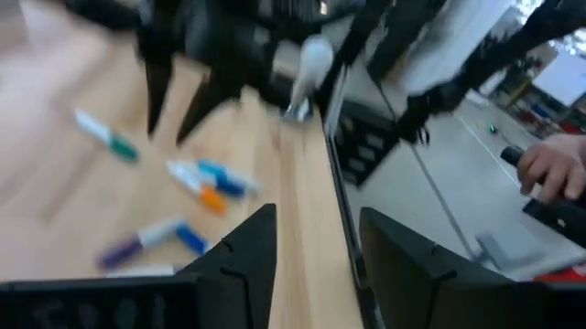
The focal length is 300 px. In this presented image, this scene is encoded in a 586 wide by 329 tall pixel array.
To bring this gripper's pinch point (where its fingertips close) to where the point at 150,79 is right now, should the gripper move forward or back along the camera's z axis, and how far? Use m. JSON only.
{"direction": "forward", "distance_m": 0.131}

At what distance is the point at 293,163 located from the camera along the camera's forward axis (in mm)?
481

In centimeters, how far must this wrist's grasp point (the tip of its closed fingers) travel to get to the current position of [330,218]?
32.1

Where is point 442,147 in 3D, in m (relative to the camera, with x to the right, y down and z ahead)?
(1.630, -0.218, 3.274)

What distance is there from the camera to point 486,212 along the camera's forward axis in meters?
2.590

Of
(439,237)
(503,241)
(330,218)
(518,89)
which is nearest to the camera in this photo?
(330,218)

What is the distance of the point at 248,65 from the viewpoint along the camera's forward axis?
0.214m

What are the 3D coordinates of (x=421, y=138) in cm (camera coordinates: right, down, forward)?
(32.4, -7.4, 76.1)

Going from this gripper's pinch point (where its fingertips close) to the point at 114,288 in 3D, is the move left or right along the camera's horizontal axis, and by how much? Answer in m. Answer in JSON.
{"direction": "left", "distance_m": 0.032}

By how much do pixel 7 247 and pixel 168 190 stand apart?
0.455 ft

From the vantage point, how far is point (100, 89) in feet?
1.355

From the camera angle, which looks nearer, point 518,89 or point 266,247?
point 266,247

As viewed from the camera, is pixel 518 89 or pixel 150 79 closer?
pixel 150 79

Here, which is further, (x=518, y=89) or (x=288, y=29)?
(x=518, y=89)

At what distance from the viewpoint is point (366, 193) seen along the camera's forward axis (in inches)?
79.37

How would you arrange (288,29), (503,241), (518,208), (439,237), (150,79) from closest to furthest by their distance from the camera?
(150,79)
(288,29)
(503,241)
(439,237)
(518,208)

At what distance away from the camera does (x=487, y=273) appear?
0.062 m

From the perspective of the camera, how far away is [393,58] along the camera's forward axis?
3624mm

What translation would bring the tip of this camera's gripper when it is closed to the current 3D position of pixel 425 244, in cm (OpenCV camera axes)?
(2.3, 0.1, -3.4)

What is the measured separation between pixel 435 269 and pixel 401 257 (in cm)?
1.2

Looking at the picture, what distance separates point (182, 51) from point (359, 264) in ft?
0.966

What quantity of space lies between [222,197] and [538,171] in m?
0.453

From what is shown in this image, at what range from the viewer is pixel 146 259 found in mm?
272

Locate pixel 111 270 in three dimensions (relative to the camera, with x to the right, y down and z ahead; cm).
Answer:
(-15.9, 8.9, 25.3)

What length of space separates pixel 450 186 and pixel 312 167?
2.557 meters

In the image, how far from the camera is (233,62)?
21.1 centimetres

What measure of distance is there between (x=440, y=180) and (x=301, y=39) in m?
2.472
